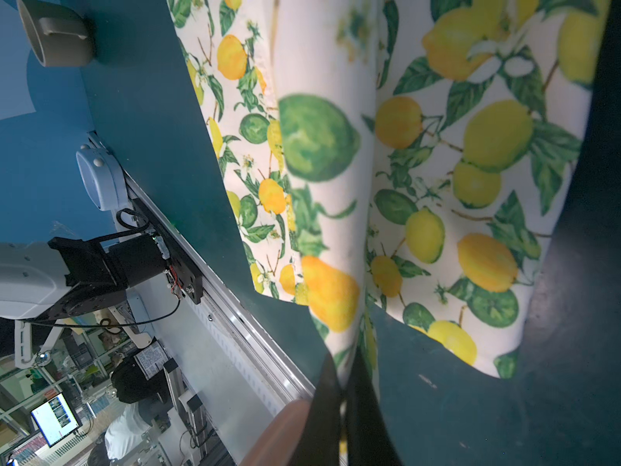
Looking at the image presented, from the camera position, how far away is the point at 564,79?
0.067 metres

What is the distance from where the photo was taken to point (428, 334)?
0.131 metres

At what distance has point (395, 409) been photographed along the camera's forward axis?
195 millimetres

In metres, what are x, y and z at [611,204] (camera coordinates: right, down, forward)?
(0.102, -0.009, 0.078)

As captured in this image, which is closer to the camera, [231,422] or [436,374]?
[436,374]

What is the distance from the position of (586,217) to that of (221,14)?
189 mm

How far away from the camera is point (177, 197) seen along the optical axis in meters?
0.349

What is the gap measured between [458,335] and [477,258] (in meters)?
0.037

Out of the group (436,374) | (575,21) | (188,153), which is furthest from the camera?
(188,153)

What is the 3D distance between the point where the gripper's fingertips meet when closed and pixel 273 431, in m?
0.224

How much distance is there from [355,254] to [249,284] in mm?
235

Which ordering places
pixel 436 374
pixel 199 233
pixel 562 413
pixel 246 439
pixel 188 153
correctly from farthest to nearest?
pixel 246 439 → pixel 199 233 → pixel 188 153 → pixel 436 374 → pixel 562 413

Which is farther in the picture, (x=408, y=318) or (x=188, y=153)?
(x=188, y=153)

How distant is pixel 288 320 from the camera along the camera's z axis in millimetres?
258

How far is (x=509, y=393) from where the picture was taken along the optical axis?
12.8cm

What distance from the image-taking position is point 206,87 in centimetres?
16.8

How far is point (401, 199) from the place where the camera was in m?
0.122

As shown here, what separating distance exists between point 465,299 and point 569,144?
67mm

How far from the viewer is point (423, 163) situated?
109mm

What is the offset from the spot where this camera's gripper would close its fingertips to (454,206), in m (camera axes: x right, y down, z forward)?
(0.053, -0.055, 0.008)

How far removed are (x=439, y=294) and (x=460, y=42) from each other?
0.099 meters

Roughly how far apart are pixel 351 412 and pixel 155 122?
0.350m

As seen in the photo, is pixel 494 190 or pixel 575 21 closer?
pixel 575 21

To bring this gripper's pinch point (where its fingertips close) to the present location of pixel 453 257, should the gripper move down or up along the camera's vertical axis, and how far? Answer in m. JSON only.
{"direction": "up", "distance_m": 0.034}

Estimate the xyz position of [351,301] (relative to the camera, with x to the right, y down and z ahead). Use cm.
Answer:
(1.2, 1.8, 7.6)

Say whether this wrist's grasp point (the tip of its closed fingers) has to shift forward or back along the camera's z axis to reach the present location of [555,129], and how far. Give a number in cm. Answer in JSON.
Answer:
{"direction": "back", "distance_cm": 2.5}

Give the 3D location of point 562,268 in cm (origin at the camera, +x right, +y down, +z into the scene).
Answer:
(9.9, 1.3, 9.4)
